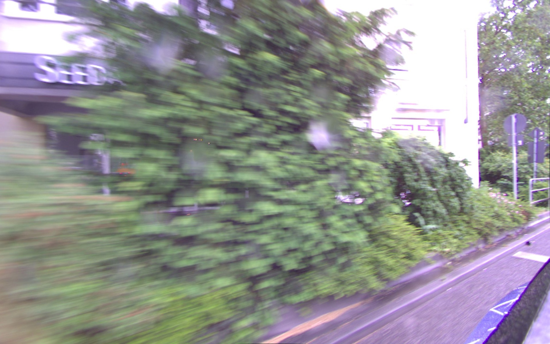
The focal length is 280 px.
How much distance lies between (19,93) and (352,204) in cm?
899

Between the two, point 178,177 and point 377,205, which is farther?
point 377,205

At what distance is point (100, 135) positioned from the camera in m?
2.22

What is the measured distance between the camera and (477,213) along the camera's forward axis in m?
5.58

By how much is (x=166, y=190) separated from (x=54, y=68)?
1451mm

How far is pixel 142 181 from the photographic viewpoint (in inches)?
81.3

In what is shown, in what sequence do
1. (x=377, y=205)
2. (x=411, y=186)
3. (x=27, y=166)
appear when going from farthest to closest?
1. (x=377, y=205)
2. (x=411, y=186)
3. (x=27, y=166)

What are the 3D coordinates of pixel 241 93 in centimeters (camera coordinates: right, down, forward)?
(-26, -65, 253)

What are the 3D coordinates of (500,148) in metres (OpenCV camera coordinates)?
(11.56, -1.00, 14.31)

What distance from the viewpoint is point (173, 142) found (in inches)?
89.9

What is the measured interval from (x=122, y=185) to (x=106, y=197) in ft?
0.69

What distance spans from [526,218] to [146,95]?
9.08 metres

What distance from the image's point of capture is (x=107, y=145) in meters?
2.07

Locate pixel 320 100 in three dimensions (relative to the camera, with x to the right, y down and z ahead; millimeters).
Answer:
(467, -620, 2686)

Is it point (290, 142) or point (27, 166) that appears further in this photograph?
point (290, 142)

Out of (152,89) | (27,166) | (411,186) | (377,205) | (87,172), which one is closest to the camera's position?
(27,166)

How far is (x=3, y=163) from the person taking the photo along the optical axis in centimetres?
155

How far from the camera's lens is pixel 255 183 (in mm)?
2239

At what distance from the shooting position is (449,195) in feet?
19.0

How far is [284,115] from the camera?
2584 millimetres

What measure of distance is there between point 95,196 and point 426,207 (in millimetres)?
4689

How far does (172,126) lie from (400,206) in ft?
13.0

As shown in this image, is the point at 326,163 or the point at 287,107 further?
the point at 326,163
